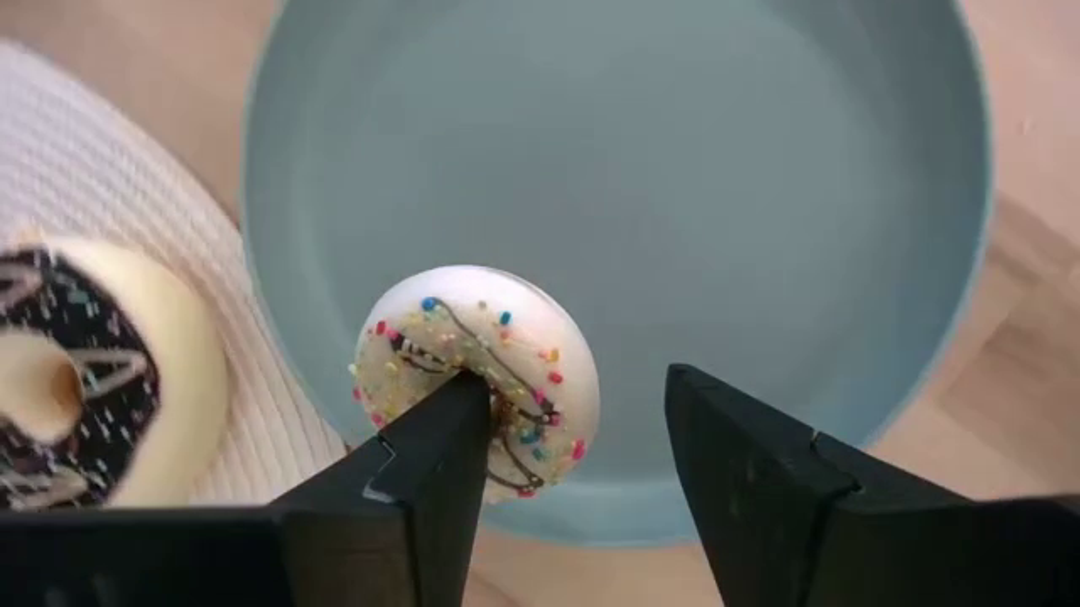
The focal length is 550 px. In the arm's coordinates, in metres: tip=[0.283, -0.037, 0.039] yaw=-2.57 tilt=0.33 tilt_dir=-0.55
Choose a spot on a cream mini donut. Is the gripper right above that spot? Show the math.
Cream mini donut: pixel (490, 363)
Going straight down, the gripper lands at: (589, 396)
Offset right in the picture ≈ -0.017 m
Offset up in the picture ≈ 0.009 m
Picture right, in the arm's axes = (cos(yaw), sin(yaw)) = (cos(-2.57), sin(-2.57)) = (-0.841, -0.541)
Picture up, in the arm's axes = (-sin(yaw), cos(yaw)) = (0.541, -0.841)
Move = offset right × picture right + offset up × picture up = -0.017 × (-0.841, -0.541) + 0.009 × (0.541, -0.841) = (0.019, 0.002) m
Target = tip + move = (0.283, -0.037) + (0.019, 0.002) = (0.302, -0.035) m
Length of the move = √(0.019² + 0.002²) = 0.019 m
Lined up (within 0.02 m)? 0.019 < 0.02, so yes
